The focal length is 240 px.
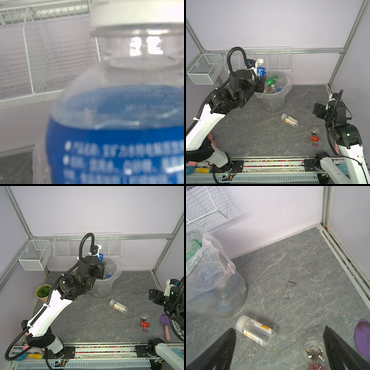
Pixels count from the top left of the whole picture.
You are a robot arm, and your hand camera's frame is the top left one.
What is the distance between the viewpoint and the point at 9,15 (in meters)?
0.501

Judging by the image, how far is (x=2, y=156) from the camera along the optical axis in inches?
29.91

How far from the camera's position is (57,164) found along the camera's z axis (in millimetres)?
66

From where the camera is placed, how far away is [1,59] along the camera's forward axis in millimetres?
588

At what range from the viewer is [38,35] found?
55.5cm

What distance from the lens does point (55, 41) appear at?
1.853 feet

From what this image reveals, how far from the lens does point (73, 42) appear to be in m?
0.569

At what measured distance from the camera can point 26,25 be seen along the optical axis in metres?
0.536
